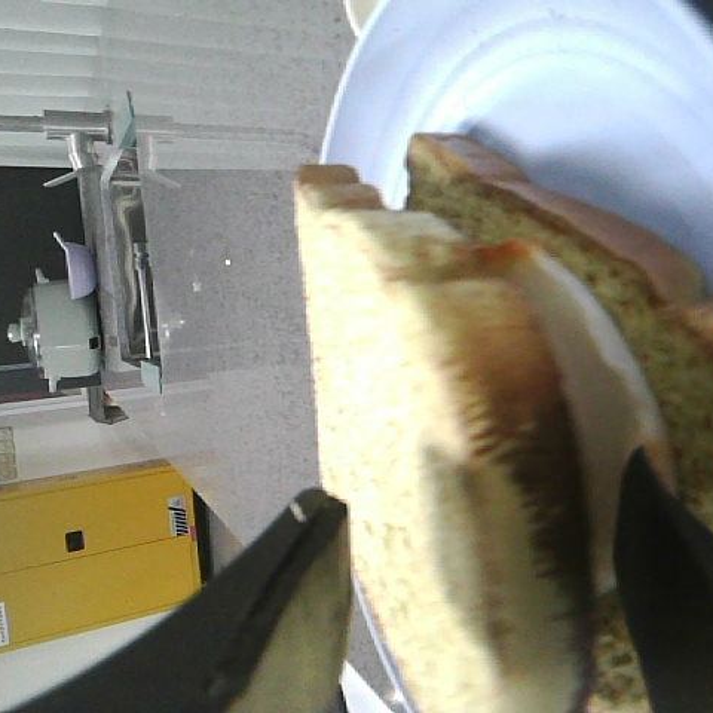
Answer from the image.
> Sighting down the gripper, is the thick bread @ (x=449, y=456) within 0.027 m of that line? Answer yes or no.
Yes.
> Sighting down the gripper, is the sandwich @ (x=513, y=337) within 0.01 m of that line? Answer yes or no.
No.
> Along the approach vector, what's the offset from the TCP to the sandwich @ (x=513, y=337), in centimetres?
~1.9 cm.
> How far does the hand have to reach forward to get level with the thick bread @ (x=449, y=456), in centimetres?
~0.9 cm.
